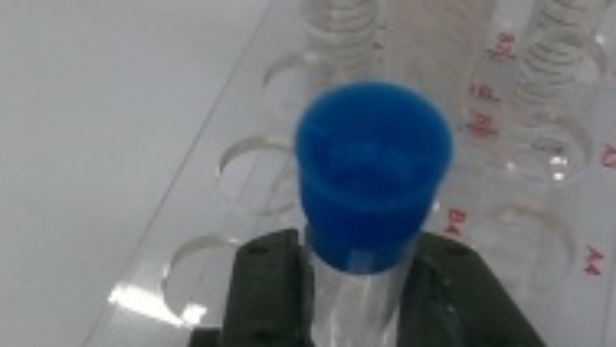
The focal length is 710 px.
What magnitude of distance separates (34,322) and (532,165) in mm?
136

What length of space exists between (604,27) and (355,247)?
0.106m

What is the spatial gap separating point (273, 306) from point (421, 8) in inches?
2.19

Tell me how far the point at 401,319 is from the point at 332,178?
32 mm

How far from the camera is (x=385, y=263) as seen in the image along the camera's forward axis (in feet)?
0.272

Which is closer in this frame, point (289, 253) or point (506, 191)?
point (289, 253)

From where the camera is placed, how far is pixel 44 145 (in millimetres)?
228

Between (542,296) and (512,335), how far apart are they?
4.6 cm

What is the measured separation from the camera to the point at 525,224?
12.7 centimetres

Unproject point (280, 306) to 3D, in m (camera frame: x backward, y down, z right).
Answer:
(-0.082, 0.015, -0.003)

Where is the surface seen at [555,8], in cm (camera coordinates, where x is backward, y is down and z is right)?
(-15.8, -3.5, 5.2)

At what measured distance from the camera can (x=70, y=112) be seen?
23.7cm

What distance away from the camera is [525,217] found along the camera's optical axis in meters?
0.128

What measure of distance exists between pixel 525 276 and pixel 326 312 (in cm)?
4.6

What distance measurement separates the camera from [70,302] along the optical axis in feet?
0.634

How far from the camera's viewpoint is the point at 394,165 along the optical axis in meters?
0.071

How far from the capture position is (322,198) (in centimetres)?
7.2

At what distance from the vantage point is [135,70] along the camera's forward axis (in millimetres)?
249

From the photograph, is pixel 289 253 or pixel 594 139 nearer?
pixel 289 253

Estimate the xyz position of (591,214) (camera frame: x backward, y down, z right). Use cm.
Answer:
(-12.8, 0.7, 5.0)
